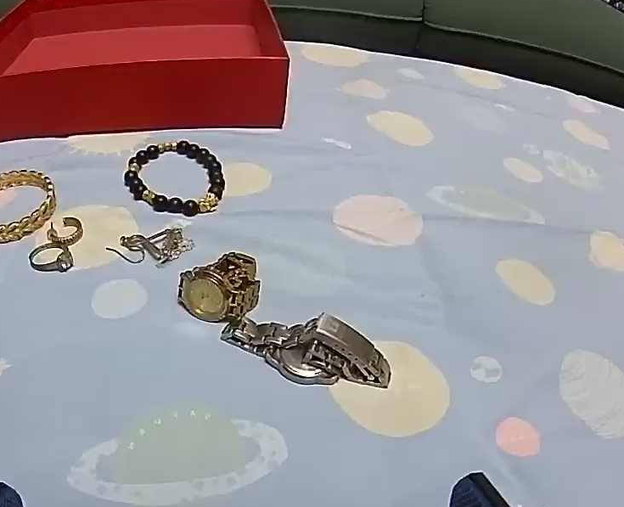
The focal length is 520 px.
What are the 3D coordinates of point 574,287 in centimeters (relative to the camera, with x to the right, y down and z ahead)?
(14.4, 1.4, 25.9)

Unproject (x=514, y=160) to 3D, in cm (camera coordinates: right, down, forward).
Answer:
(14.6, -7.0, 35.5)

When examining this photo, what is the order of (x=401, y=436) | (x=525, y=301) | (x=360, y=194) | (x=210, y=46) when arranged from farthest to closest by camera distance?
(x=210, y=46), (x=360, y=194), (x=525, y=301), (x=401, y=436)

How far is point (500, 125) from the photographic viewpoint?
396 millimetres

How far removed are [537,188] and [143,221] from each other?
25.2 centimetres

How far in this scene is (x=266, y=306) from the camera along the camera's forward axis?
22.1 cm

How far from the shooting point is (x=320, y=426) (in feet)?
0.59

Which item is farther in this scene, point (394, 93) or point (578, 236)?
point (394, 93)

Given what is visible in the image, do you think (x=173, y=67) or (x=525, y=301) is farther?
(x=173, y=67)

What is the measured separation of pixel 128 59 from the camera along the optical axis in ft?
1.39

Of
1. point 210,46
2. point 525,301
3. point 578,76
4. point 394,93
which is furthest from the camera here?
point 578,76

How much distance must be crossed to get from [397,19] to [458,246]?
806 millimetres

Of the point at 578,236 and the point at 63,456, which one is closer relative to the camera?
the point at 63,456

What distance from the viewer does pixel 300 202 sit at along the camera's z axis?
280 millimetres

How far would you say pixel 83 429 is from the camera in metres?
0.17

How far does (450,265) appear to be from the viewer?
0.841 ft

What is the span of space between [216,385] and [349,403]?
1.99 inches

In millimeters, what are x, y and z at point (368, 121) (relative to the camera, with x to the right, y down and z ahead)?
(41, -94, 364)

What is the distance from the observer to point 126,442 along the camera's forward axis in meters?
0.17

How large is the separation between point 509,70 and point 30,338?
1.03m

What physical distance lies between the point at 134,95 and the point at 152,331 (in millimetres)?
174

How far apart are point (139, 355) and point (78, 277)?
56 mm

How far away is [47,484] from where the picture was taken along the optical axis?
0.15m
